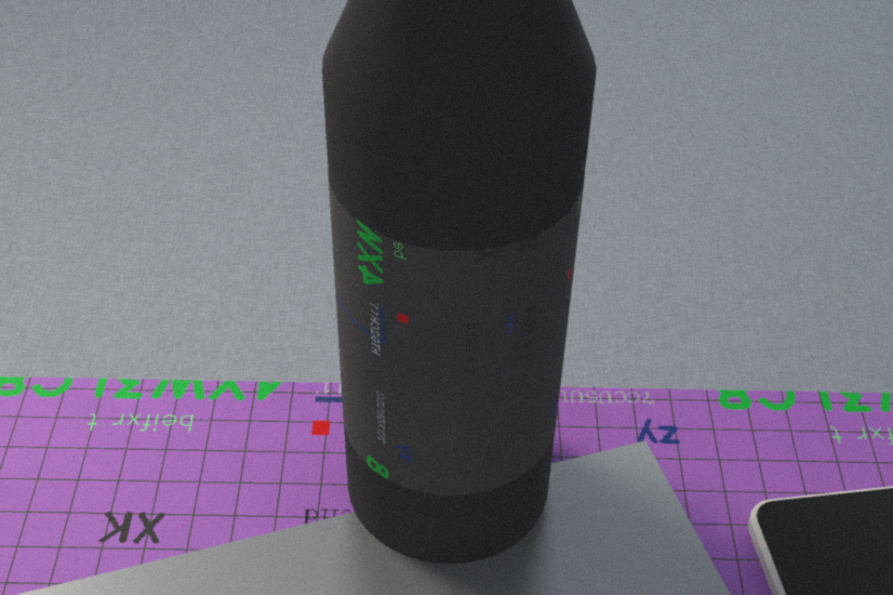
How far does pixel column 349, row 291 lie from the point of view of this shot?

386 millimetres

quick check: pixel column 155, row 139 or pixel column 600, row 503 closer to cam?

pixel column 600, row 503

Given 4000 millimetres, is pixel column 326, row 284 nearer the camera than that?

yes

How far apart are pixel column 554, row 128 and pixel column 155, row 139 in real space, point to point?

1922 millimetres

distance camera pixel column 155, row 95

2264 millimetres

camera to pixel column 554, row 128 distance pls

334 millimetres

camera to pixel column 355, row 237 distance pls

366 millimetres

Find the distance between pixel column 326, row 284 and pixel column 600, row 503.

1468 millimetres

